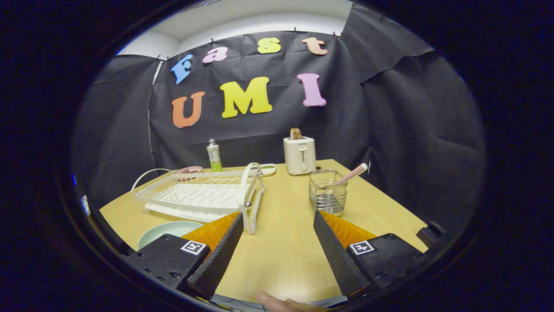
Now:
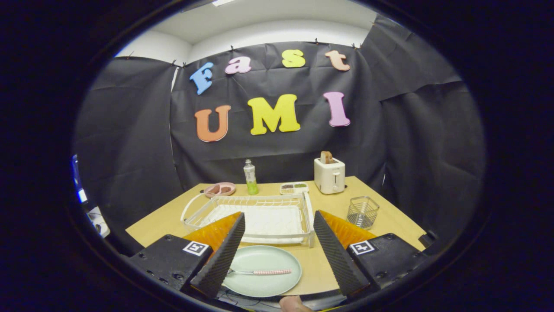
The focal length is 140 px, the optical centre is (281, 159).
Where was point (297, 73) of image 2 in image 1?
[272, 58]
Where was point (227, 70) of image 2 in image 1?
[204, 60]
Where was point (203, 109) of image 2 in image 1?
[179, 97]
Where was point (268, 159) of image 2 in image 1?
[239, 141]
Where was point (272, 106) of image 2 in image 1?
[244, 89]
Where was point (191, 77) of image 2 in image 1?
[172, 69]
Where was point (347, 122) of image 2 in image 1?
[322, 102]
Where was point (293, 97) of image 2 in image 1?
[265, 79]
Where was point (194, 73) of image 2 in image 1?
[175, 65]
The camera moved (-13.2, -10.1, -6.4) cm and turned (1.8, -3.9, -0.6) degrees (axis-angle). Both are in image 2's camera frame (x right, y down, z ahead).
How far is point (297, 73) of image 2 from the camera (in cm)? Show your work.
Match in image 1: (272, 58)
Lens distortion: too large to triangulate
Estimated depth ≈ 87.1 cm
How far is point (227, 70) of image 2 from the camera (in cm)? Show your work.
Match in image 1: (204, 60)
Lens distortion: too large to triangulate
Estimated depth ≈ 87.4 cm
